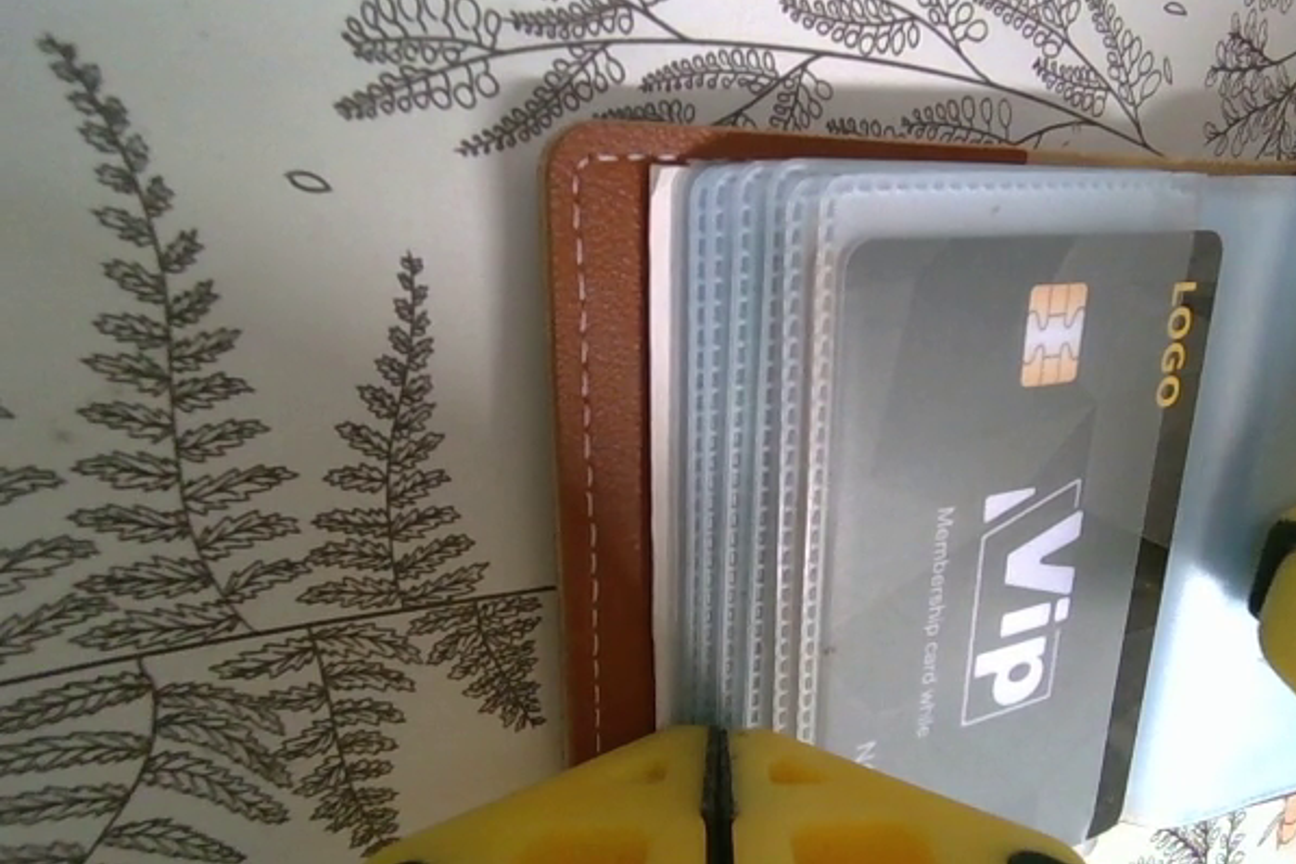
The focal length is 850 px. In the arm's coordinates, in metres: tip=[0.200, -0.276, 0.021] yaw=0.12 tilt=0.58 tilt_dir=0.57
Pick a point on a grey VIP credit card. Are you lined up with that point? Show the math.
Grey VIP credit card: at (1021, 370)
Where the gripper would land: (683, 734)
Gap right in the image ≈ 0.032 m
Gap up in the image ≈ 0.042 m
Image right, in the arm's axes = (cos(yaw), sin(yaw)) = (cos(0.12), sin(0.12)) = (0.993, 0.120)
Image up, in the arm's axes = (-sin(yaw), cos(yaw)) = (-0.120, 0.993)
Move = gap right × image right + gap up × image up = 0.032 × (0.993, 0.120) + 0.042 × (-0.120, 0.993) = (0.027, 0.046) m
New position = tip + move = (0.200, -0.276) + (0.027, 0.046) = (0.227, -0.230) m
Length of the move = √(0.027² + 0.046²) = 0.053 m
Lined up (within 0.02 m)? 0.053 ≥ 0.02, so no
